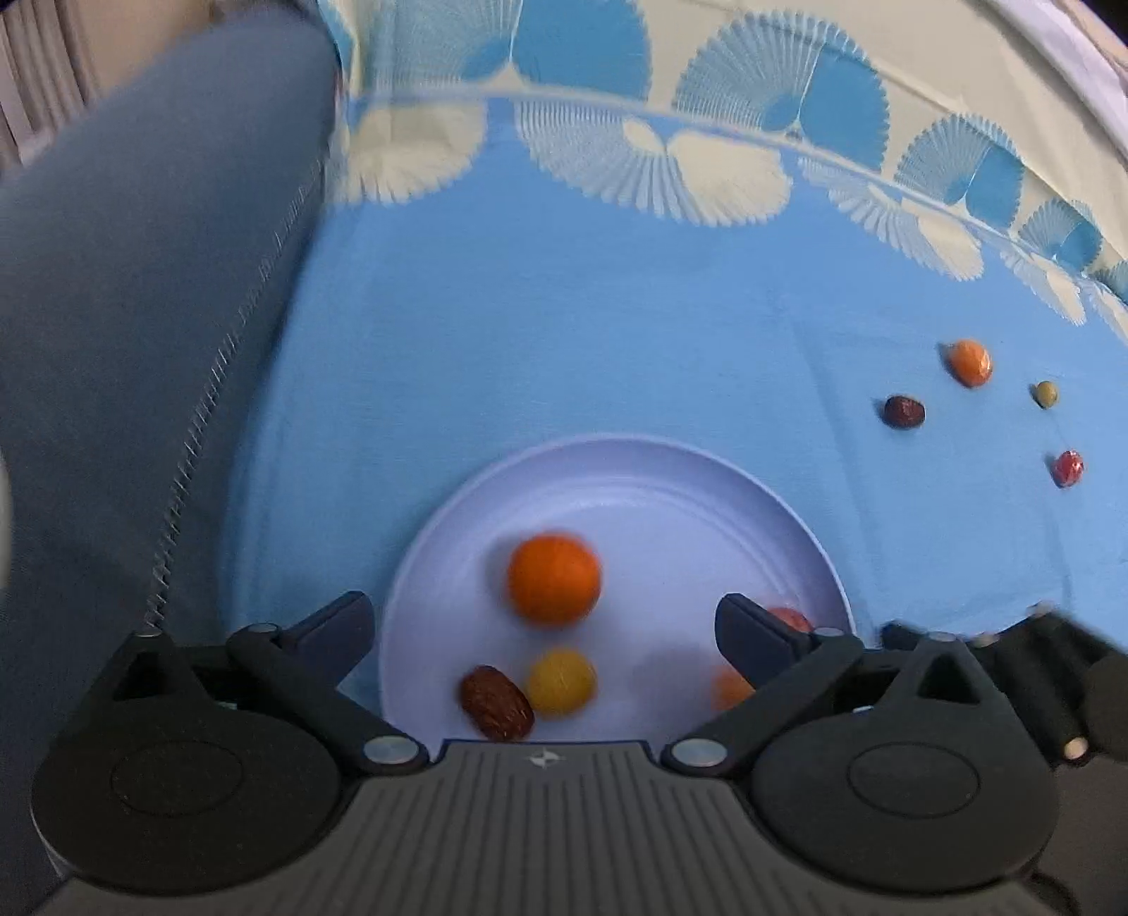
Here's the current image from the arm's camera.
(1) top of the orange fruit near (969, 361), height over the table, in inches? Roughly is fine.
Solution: ~1 inch
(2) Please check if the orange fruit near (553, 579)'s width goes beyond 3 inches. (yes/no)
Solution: no
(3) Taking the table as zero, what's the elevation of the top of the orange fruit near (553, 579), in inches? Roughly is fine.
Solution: ~2 inches
